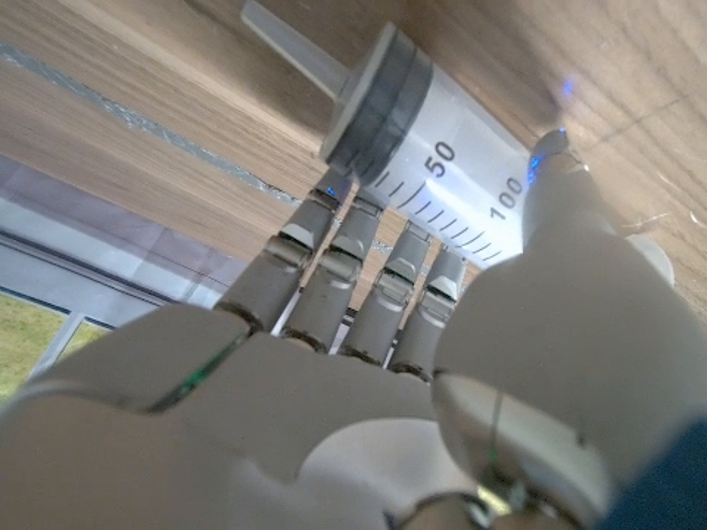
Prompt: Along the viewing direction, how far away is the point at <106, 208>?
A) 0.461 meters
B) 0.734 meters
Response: A

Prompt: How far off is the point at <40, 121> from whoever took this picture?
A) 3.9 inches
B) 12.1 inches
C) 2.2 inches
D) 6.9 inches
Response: B

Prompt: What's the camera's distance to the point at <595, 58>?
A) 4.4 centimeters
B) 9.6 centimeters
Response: B

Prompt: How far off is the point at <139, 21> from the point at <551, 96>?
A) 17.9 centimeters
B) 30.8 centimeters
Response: A

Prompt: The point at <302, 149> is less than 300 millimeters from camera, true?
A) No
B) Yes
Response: B

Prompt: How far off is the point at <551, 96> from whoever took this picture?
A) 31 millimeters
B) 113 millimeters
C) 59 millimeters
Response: B

